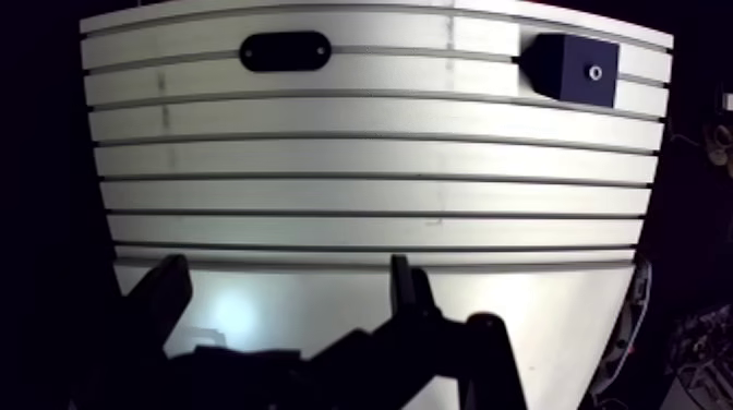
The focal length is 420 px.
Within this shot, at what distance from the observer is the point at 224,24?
427 mm

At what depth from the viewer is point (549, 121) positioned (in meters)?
0.48

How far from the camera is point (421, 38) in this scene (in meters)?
0.44

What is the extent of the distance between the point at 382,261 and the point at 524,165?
0.733 feet

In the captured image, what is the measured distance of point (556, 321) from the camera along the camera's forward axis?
1.932 ft

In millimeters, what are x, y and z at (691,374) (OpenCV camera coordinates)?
(1849, 890, 1681)

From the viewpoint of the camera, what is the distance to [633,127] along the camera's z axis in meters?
0.47

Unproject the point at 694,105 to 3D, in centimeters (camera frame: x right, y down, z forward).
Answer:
(150.3, -50.4, 139.8)

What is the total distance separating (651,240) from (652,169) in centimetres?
153.2

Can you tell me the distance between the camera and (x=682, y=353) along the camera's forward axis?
5.712 feet

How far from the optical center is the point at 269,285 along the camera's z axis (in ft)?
1.81

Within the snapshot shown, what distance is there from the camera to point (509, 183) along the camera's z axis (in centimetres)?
50.9

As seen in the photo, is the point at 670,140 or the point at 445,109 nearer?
the point at 445,109

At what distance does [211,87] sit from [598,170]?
510 millimetres

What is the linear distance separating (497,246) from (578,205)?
0.426 feet

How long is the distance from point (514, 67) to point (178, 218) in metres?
0.47

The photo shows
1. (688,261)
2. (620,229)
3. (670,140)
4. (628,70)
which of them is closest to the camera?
(628,70)

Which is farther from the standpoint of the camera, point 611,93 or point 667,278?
point 667,278

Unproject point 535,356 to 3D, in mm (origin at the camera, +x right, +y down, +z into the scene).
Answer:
(283, 229, 616)

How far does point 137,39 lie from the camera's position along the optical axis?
428mm

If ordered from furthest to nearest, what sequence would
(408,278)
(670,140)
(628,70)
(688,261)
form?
(688,261)
(670,140)
(628,70)
(408,278)

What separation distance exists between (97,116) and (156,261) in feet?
0.73
